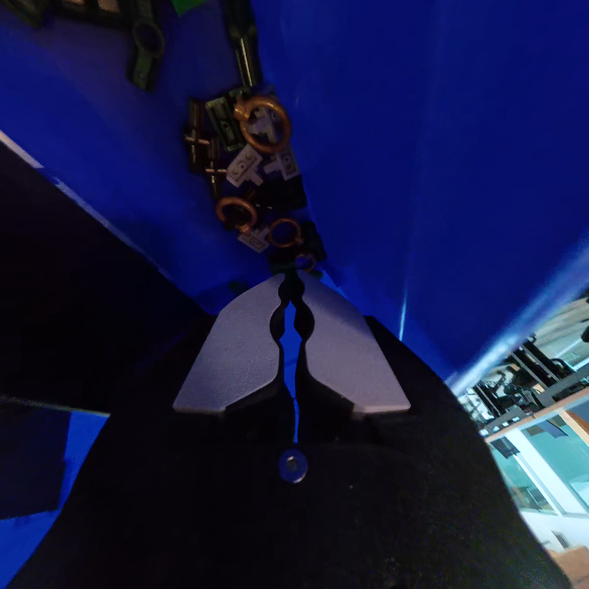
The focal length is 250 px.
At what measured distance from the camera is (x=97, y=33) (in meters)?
0.068

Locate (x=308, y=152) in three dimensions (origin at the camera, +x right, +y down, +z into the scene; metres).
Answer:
(0.005, -0.050, 0.087)

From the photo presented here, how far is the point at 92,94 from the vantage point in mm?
76

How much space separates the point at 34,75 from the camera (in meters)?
0.070

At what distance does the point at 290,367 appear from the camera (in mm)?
142

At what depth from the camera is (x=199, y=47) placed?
2.96 inches

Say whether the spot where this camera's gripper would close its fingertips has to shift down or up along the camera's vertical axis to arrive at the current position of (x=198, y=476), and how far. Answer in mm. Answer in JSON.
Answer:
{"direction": "down", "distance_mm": 45}

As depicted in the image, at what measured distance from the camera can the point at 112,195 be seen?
0.097 m

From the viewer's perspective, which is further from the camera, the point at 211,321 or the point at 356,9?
the point at 211,321

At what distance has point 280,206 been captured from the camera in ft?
0.386

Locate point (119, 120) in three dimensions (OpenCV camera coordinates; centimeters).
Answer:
(-5.8, -5.8, 8.2)

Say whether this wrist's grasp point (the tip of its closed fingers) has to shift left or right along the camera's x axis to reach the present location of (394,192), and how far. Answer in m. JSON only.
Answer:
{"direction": "right", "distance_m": 0.023}

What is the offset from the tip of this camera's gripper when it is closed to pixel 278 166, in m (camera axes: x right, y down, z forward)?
(-0.005, -0.044, -0.039)

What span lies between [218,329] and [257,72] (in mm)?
85

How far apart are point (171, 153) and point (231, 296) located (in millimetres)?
86

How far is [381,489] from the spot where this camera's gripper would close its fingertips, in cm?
10.9

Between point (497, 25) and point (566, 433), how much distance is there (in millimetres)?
5185

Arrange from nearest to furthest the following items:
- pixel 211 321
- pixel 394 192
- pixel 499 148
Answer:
1. pixel 499 148
2. pixel 394 192
3. pixel 211 321

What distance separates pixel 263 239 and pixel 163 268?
0.178 ft

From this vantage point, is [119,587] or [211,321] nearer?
[119,587]

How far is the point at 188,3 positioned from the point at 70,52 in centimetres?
3.6

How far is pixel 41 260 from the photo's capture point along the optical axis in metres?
0.071

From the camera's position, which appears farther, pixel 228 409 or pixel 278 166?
pixel 278 166

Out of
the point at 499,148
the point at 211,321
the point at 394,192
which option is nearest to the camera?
the point at 499,148

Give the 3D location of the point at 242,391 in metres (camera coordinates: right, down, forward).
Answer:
(-0.014, 0.027, 0.067)

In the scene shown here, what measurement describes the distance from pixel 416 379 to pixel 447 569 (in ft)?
0.130

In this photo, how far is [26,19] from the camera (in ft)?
0.199
